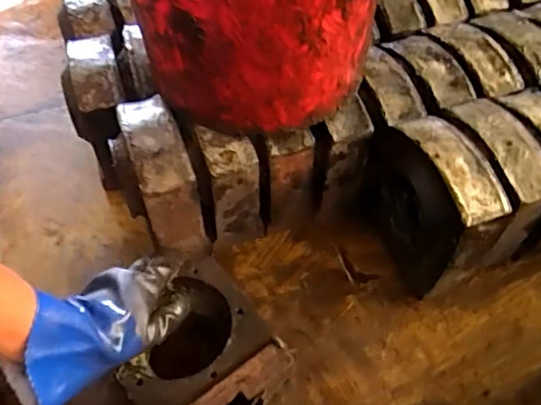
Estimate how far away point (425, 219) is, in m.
0.61
